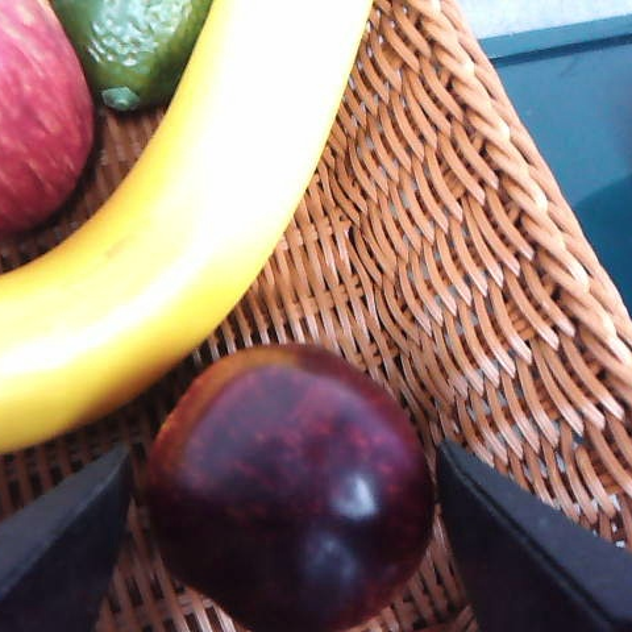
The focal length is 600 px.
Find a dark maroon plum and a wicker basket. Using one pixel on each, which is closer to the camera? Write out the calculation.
Dark maroon plum: pixel (290, 487), depth ≈ 10.4 cm
Wicker basket: pixel (487, 262), depth ≈ 15.3 cm
Comparison: 10.4 < 15.3
Answer: dark maroon plum
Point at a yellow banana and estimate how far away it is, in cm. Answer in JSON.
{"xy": [117, 249], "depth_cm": 13.5}
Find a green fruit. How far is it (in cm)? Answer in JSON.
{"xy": [138, 41], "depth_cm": 15.8}
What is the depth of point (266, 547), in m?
0.103
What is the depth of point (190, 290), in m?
0.138
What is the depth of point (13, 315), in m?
0.126
